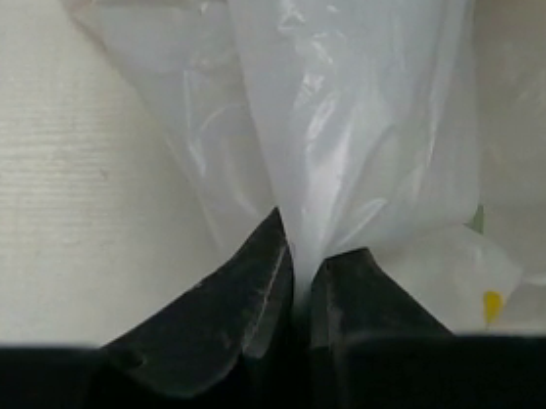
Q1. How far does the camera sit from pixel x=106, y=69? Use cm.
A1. 32.0

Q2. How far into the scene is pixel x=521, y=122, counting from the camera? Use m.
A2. 0.339

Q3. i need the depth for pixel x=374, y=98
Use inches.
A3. 4.7

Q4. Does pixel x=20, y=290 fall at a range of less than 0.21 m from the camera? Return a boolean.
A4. false

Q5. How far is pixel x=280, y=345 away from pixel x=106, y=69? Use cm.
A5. 25.1

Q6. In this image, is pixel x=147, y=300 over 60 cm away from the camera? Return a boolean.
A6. false

